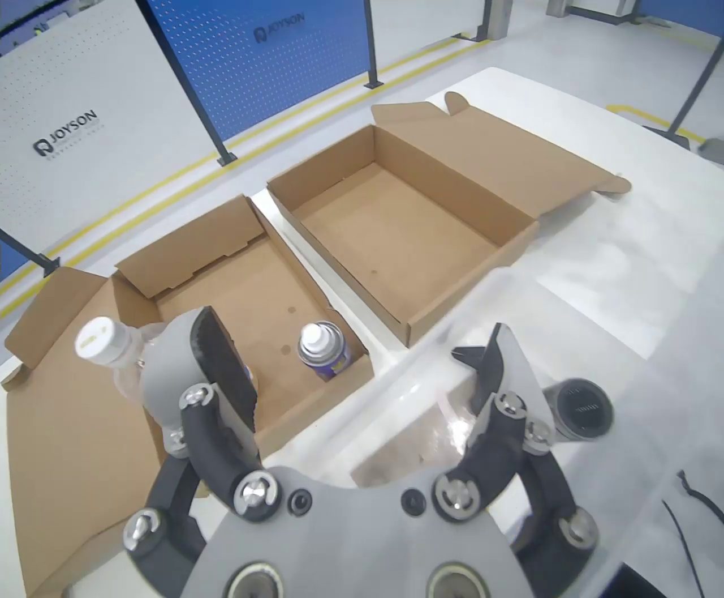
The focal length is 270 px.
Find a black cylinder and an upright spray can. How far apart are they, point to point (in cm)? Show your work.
Black cylinder: pixel (578, 405), depth ≈ 21.5 cm
Upright spray can: pixel (323, 347), depth ≈ 22.9 cm
Gap in the image plane ≈ 21.7 cm
Depth gap = 22.9 − 21.5 = 1.4 cm
Total distance = √(gap in the image plane² + depth gap²) = √(21.7² + 1.4²) = 21.7 cm
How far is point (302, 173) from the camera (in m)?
0.43
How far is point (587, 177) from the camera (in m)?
0.37
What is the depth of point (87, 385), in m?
0.30
